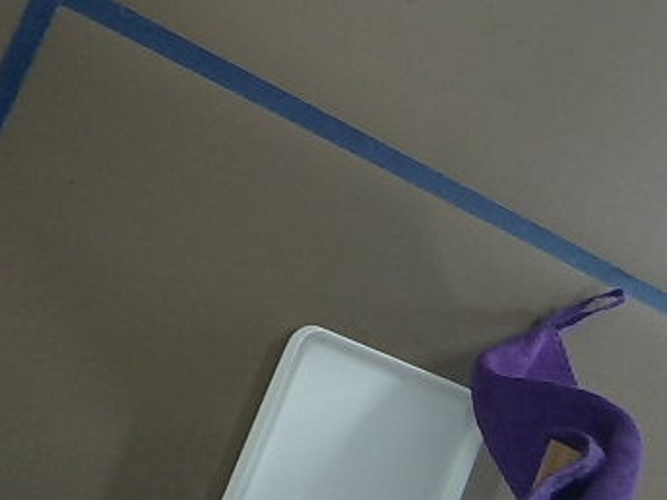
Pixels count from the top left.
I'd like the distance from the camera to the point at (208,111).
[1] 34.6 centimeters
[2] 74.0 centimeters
[1] 34.6 centimeters

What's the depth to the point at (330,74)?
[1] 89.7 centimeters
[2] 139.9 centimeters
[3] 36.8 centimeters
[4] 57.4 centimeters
[3] 36.8 centimeters

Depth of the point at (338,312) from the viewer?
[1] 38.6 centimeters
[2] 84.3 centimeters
[1] 38.6 centimeters

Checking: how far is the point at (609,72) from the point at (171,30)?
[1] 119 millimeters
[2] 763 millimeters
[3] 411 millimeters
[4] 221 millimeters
[4] 221 millimeters

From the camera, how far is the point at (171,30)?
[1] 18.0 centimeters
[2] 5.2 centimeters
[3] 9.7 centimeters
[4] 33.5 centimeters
[4] 33.5 centimeters

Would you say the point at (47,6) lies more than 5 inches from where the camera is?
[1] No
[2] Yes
[2] Yes

